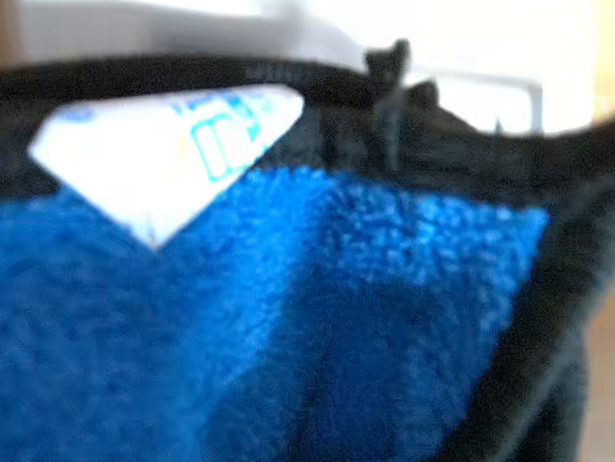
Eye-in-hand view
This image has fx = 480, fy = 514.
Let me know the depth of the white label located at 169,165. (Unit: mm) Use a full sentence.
From where the picture was taken, the white label located at 169,165 is about 70 mm away.
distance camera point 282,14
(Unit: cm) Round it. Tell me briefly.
Along the camera's viewing axis, point 282,14 is 11 cm out.
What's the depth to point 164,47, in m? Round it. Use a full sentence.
From the viewpoint of this photo, point 164,47 is 0.09 m away.
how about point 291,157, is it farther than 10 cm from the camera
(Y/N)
N
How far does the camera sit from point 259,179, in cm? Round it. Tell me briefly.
Looking through the camera, point 259,179 is about 7 cm away.
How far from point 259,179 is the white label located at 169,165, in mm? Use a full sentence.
A straight line from the white label located at 169,165 to point 259,179 would be 13 mm long.
